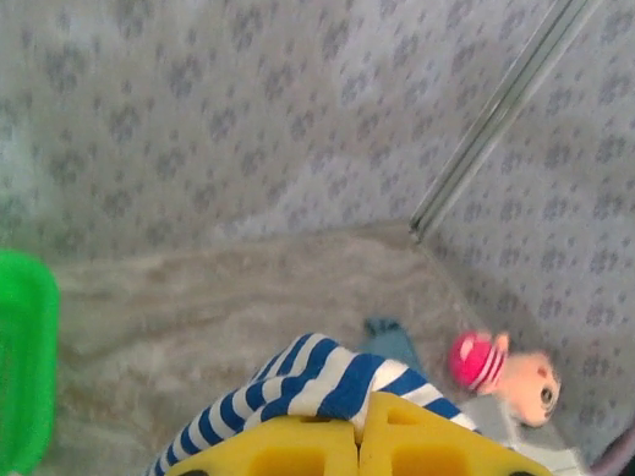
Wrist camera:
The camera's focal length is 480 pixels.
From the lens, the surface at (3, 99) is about 48.0 centimetres away.
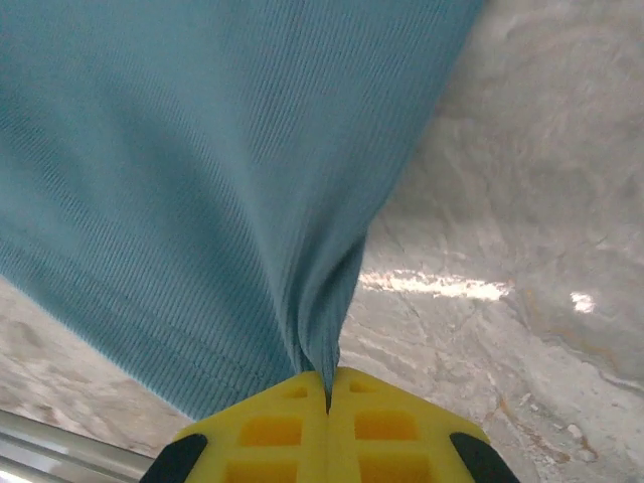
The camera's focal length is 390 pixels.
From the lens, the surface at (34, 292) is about 18.1 centimetres away.
